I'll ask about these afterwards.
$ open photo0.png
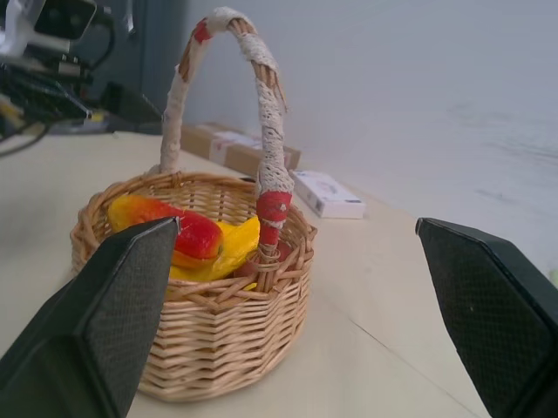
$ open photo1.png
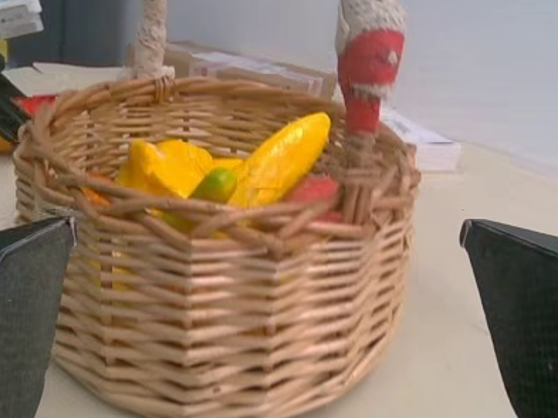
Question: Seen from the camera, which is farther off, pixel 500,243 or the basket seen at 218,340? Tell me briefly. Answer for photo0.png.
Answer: My answer is the basket seen at 218,340.

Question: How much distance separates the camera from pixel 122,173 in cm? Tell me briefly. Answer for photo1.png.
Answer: Roughly 33.3 centimeters from the viewpoint.

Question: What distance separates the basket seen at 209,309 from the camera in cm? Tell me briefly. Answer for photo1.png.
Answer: It's about 20.1 centimeters away.

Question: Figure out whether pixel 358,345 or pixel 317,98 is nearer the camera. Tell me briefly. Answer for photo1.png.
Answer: Pixel 358,345 is the nearer one.

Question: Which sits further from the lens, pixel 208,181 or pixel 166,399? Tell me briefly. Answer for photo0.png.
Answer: That would be pixel 208,181.

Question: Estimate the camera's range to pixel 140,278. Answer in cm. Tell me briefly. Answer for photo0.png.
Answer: It's 7.4 centimeters away.

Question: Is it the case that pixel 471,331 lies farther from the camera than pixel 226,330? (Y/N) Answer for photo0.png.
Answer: N

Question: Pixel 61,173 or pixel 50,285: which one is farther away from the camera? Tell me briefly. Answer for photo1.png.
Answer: Pixel 61,173 is further.

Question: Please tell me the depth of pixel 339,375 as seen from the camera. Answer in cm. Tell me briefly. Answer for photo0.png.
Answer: 28.5 centimeters.

